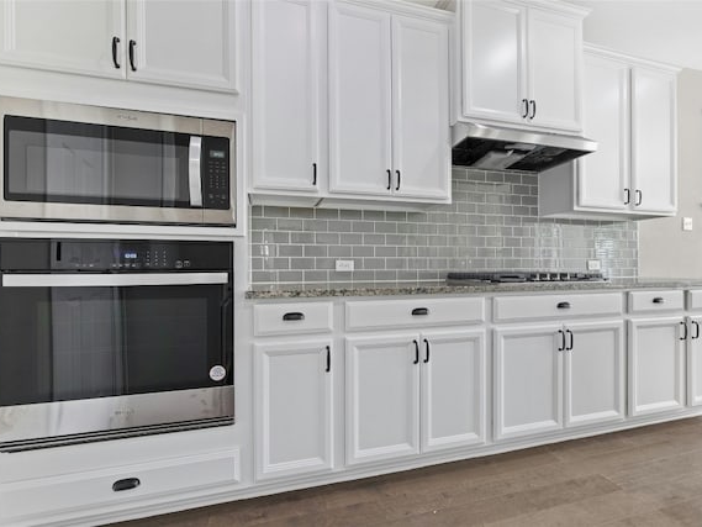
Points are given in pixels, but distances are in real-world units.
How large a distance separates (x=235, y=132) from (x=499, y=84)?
1605mm

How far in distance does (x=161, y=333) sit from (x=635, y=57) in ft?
11.5

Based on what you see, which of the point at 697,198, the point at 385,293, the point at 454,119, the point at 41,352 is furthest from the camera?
the point at 697,198

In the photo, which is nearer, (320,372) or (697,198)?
(320,372)

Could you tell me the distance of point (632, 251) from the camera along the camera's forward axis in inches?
137

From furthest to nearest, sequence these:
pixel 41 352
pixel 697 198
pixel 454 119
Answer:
pixel 697 198 > pixel 454 119 > pixel 41 352

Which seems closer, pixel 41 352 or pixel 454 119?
pixel 41 352

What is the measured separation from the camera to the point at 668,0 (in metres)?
2.74

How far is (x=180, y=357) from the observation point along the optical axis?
175cm

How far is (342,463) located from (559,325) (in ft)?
4.66

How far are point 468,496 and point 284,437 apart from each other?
89cm

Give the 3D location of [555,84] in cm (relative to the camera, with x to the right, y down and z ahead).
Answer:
(129, -112, 260)

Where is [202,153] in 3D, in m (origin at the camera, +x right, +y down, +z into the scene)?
(-0.63, -0.47, 1.78)

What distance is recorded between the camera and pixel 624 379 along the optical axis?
253 cm

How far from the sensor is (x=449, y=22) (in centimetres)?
243

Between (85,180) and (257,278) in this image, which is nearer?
(85,180)

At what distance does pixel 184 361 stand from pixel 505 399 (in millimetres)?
1630

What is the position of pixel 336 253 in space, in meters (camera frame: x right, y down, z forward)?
(-0.09, -0.06, 2.64)

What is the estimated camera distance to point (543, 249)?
10.4 feet

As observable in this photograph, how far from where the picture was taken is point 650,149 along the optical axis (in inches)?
118

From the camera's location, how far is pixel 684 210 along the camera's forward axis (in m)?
3.76

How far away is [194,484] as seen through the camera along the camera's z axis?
174cm

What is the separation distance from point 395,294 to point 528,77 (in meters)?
1.64
